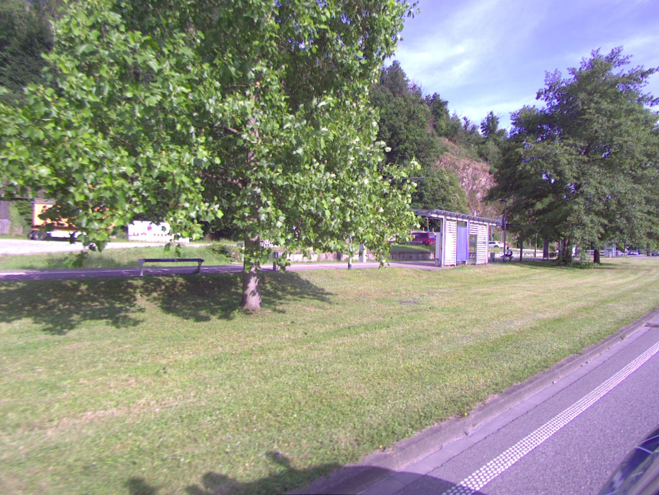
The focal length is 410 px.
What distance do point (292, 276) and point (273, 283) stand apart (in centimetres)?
119

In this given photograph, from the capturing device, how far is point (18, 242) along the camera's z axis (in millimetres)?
29045

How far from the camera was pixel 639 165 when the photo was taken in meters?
29.7

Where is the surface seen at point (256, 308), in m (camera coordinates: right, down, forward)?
(-1.57, 1.26, 8.76)

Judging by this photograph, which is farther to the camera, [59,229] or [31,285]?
[59,229]

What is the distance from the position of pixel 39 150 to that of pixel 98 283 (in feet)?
17.7

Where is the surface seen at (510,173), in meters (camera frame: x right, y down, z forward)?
(13.66, -5.42, 31.21)

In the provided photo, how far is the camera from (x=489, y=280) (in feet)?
58.9

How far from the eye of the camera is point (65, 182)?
574 centimetres

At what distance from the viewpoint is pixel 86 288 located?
30.1ft

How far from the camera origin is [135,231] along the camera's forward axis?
148 feet

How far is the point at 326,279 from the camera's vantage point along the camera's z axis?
14.7 meters

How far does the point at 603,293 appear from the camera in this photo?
1250cm

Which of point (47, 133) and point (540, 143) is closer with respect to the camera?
point (47, 133)

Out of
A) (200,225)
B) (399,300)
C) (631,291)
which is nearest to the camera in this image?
(200,225)

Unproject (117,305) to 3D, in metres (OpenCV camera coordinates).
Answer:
(-4.61, 1.22, 8.77)

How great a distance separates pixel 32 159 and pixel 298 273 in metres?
10.1

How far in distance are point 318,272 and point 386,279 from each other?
120 inches

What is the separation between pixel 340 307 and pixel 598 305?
6.15 metres

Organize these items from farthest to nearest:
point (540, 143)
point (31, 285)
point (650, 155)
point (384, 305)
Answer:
1. point (650, 155)
2. point (540, 143)
3. point (384, 305)
4. point (31, 285)

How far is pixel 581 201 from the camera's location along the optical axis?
24.7 m

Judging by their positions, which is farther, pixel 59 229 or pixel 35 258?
pixel 59 229

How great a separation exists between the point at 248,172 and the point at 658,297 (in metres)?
11.5
